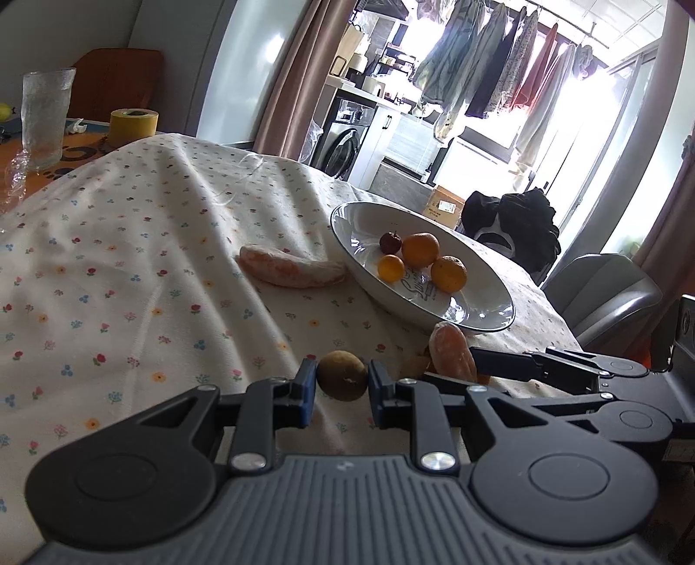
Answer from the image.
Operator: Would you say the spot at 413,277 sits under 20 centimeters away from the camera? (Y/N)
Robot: N
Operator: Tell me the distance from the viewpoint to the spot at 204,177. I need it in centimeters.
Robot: 35.6
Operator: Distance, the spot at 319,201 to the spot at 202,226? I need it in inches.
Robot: 6.5
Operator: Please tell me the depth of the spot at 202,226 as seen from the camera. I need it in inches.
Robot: 10.2
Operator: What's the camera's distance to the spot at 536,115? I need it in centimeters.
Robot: 152.4
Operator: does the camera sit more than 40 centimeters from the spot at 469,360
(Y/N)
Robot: N
